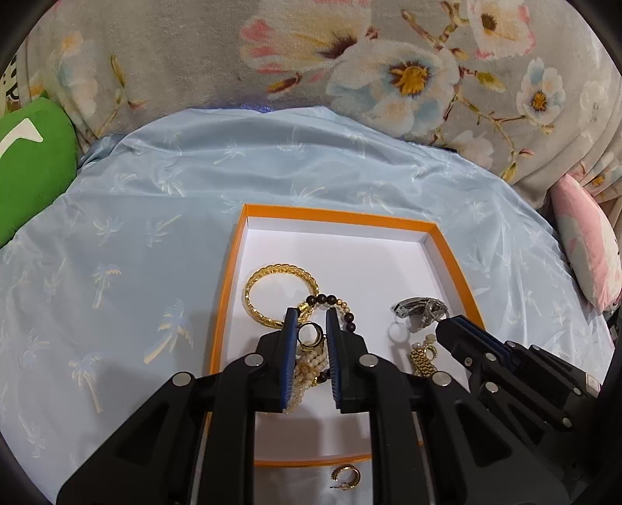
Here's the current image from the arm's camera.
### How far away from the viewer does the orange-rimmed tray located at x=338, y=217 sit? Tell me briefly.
Approximately 23.1 centimetres.

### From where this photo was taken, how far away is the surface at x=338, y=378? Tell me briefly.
7.2 centimetres.

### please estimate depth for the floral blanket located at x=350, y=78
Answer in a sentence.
I'd estimate 29.0 centimetres.

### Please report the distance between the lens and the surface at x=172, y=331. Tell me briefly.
Approximately 15.2 centimetres.

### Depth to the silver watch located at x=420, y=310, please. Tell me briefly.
Close to 19.3 centimetres.

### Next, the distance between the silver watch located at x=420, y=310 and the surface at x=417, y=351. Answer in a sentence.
It's about 4.0 centimetres.

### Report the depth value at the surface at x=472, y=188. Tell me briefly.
Maybe 32.8 centimetres.

